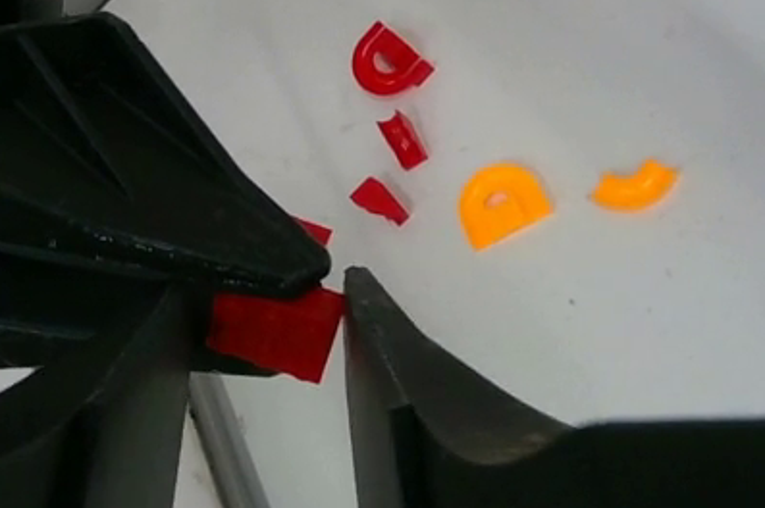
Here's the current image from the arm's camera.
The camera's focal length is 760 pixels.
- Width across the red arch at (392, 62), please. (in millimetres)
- Somewhere near 46 mm.
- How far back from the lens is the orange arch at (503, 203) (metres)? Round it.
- It's roughly 0.43 m from the lens.
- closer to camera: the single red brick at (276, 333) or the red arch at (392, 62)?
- The single red brick is closer.
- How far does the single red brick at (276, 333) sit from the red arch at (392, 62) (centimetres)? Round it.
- They're about 37 cm apart.
